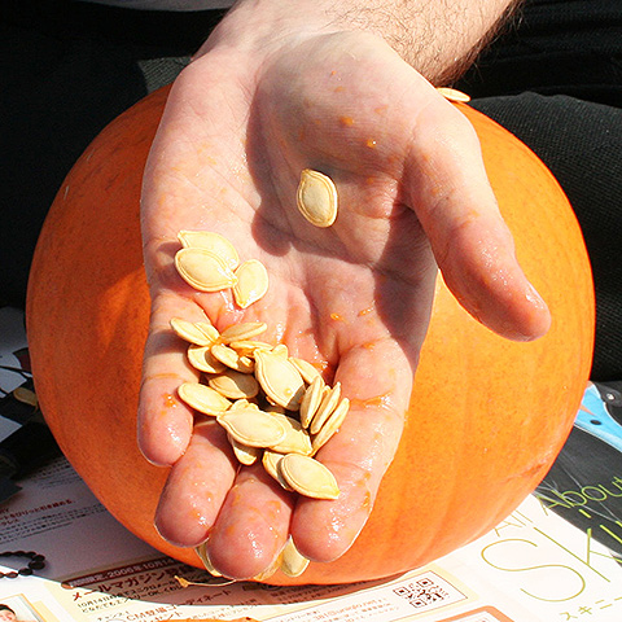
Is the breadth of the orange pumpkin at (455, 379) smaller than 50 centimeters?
Yes
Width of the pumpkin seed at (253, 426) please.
1.2 centimeters
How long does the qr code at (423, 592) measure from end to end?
2.3 centimeters
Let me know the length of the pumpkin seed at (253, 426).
2.2 centimeters
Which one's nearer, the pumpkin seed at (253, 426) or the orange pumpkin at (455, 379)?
The pumpkin seed
